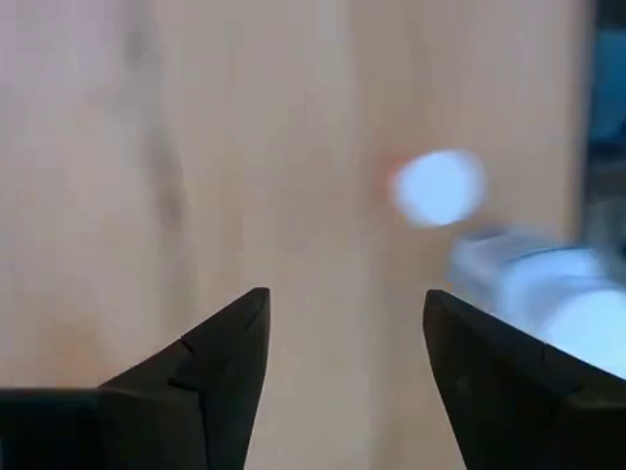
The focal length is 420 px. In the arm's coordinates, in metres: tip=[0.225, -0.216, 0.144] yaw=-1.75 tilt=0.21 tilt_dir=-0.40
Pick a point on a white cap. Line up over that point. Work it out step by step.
White cap: pixel (438, 183)
Going straight down, the gripper lands at: (320, 245)
Offset right in the picture ≈ 0.037 m
Offset up in the picture ≈ 0.033 m
Picture right, in the arm's axes = (cos(yaw), sin(yaw)) = (cos(-1.75), sin(-1.75)) = (-0.178, -0.984)
Picture up, in the arm's axes = (-sin(yaw), cos(yaw)) = (0.984, -0.178)
Move = offset right * picture right + offset up * picture up = 0.037 * (-0.178, -0.984) + 0.033 * (0.984, -0.178) = (0.026, -0.042) m
Target = tip + move = (0.225, -0.216) + (0.026, -0.042) = (0.251, -0.258) m
Length of the move = sqrt(0.026^2 + (-0.042)^2) = 0.049 m
Lined up before moving (within 0.02 m)? 0.049 >= 0.02, so no
